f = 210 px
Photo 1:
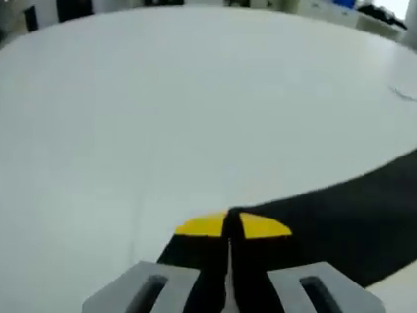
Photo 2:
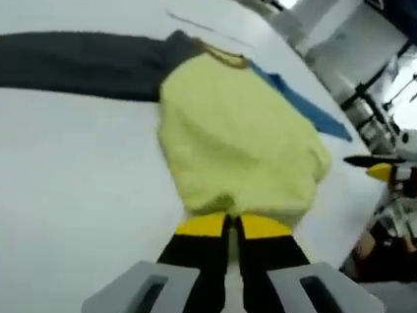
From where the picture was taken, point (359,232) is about 30.2 cm away.
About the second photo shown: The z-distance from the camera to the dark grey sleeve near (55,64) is 16.9 cm.
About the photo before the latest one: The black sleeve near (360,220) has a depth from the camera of 13.7 cm.
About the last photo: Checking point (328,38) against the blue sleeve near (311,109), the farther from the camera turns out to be point (328,38).
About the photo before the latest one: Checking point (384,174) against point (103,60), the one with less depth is point (384,174).
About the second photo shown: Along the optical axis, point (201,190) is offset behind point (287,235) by 11.0 cm.
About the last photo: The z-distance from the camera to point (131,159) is 17.5 cm.
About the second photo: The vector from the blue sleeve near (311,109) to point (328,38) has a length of 449.6 cm.
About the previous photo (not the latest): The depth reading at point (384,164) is 17.4 cm.
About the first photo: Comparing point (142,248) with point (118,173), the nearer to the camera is point (142,248).
